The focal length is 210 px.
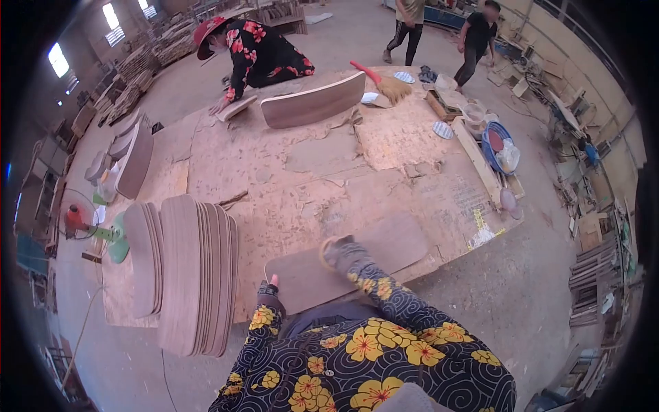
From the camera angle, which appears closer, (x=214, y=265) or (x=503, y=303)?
(x=214, y=265)

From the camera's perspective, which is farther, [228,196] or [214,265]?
[228,196]

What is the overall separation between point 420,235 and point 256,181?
660mm

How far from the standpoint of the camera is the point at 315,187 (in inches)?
31.76

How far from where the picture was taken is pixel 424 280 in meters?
1.442

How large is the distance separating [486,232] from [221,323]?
3.539ft

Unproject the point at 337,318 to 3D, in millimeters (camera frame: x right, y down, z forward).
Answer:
(17, 225, 424)

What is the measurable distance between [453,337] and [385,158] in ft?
2.430

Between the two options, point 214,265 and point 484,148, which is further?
point 484,148

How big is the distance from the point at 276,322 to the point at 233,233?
37.1 cm

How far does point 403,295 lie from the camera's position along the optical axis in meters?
0.437

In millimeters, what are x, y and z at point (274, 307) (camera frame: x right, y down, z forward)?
(-143, 239, 503)

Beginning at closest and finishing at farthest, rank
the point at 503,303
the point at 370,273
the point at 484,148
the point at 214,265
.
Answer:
1. the point at 370,273
2. the point at 214,265
3. the point at 484,148
4. the point at 503,303

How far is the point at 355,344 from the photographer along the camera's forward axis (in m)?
0.274

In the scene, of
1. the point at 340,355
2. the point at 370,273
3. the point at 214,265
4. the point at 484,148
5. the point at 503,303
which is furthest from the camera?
the point at 503,303

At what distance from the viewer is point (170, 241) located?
58.1 cm

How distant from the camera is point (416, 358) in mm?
209

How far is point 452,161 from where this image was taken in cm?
84.6

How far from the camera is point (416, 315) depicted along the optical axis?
382 millimetres

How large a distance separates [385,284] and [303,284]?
25.9cm

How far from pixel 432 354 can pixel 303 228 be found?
60.3 centimetres

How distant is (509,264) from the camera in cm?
139.4

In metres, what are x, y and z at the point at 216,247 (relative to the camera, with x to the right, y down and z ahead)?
(-0.386, 0.109, 0.645)
